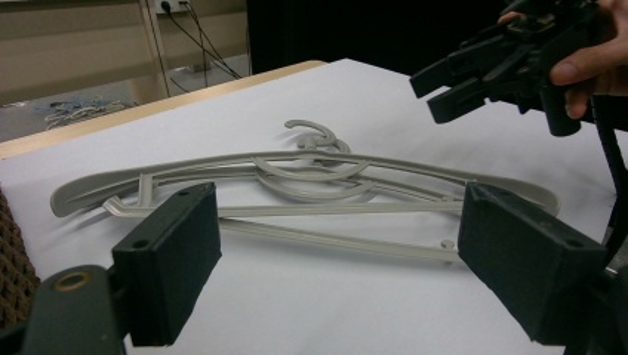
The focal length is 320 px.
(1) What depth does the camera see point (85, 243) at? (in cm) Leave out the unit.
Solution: 25.6
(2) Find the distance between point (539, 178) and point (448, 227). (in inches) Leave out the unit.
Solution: 6.1
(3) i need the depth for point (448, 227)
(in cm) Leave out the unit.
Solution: 28.6
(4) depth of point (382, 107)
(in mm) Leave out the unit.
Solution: 499
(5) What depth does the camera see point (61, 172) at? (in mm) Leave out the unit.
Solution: 334
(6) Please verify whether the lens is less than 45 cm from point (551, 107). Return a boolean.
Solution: True
